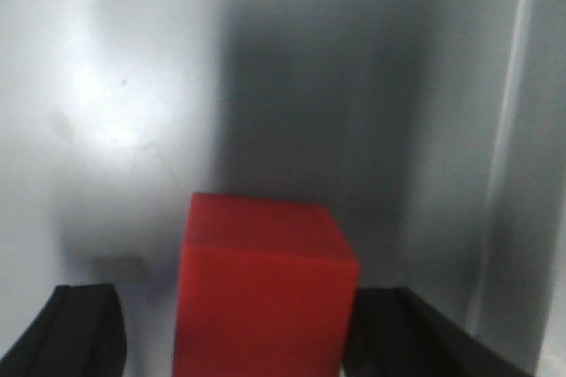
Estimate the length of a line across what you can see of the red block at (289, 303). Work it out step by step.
Physical size: about 3.4 cm
Edges: (180, 294), (350, 309)
Apparent size = sqrt((350 - 180)^2 + (309 - 294)^2) = 171 px
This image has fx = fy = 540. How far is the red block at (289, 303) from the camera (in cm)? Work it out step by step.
Depth = focal length * physical size / apparent size = 540 * 3.4 / 171 = 10.7 cm
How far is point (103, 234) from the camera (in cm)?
14.4
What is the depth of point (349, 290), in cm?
10.6
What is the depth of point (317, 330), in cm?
10.8
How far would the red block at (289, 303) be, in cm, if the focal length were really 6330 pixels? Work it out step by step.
Depth = focal length * physical size / apparent size = 6330 * 3.4 / 171 = 125.9 cm
